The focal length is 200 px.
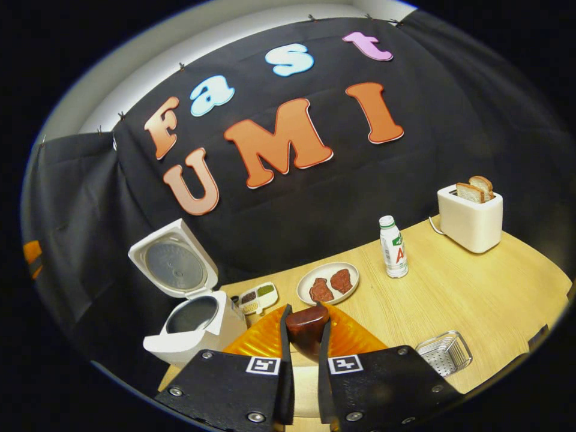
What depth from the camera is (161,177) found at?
2.745ft

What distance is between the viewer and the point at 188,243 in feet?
1.480

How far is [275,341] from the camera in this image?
3.43 inches

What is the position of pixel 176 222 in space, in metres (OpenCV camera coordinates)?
(-0.285, 0.017, 0.434)

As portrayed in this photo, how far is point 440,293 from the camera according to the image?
0.289 m

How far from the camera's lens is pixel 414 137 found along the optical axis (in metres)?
0.597

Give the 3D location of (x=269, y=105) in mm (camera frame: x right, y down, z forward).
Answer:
(-82, -496, 646)

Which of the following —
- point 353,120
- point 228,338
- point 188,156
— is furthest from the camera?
point 188,156

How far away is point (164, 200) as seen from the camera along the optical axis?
2.892 ft

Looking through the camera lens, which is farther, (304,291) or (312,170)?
(312,170)

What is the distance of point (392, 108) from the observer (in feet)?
1.888

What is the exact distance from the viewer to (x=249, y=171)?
2.465 ft

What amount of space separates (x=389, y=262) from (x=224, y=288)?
2.467 feet

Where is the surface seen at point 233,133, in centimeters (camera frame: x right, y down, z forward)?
(-23.0, -38.1, 70.3)

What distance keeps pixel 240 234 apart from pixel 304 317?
791mm

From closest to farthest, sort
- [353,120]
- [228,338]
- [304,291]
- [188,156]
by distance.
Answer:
[228,338]
[304,291]
[353,120]
[188,156]

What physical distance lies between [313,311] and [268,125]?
2.434ft

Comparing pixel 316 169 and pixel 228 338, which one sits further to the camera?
pixel 316 169

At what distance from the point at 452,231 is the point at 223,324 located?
67.6cm

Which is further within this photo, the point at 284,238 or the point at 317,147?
the point at 284,238

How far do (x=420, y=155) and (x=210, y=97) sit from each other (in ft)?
3.116

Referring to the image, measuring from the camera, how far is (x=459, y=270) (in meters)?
0.307

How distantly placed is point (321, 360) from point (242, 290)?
76.7 cm
